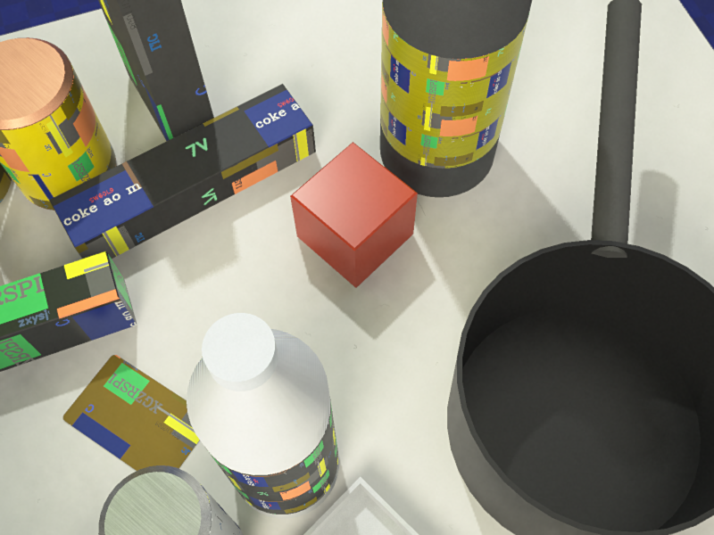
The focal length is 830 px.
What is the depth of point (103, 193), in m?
0.579
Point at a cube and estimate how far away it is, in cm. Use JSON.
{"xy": [354, 213], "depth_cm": 54.3}
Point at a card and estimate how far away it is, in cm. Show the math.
Position in the image: (134, 417)
Edges: (88, 385), (189, 455)
Size in the image = √((189 - 88)² + (455 - 385)²) = 123 px
Real size ≈ 8.5 cm
Depth = focal length × real size / size in the image = 830 × 8.5 / 123 = 57.4 cm
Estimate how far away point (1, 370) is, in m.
0.559
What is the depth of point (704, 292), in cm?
48.2
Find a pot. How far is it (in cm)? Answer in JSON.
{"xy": [592, 364], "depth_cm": 55.3}
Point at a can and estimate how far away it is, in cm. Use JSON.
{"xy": [47, 122], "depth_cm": 52.8}
